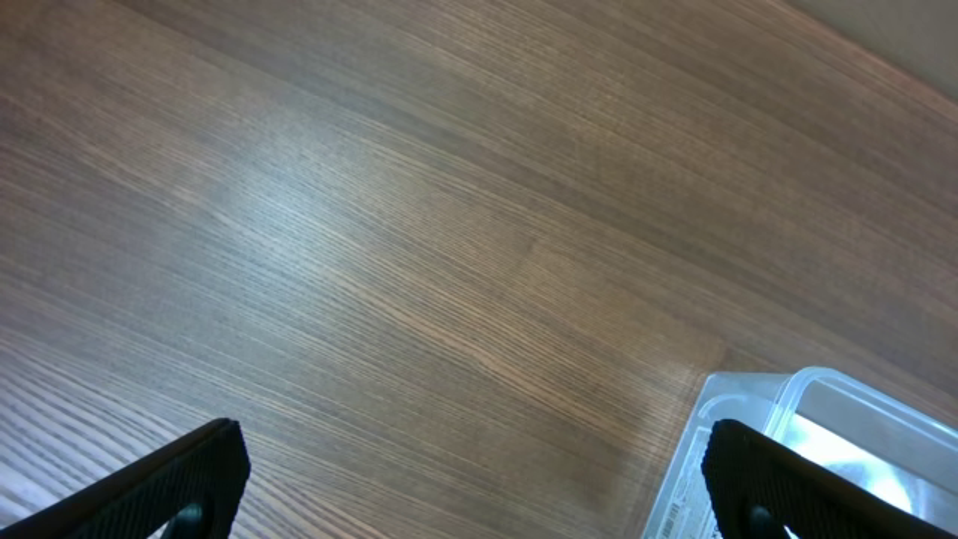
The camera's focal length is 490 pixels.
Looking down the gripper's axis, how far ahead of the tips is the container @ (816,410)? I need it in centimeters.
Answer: Around 20.6 centimetres.
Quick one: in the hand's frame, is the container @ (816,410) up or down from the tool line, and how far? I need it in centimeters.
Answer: 17.9 centimetres down.
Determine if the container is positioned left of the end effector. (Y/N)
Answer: N.
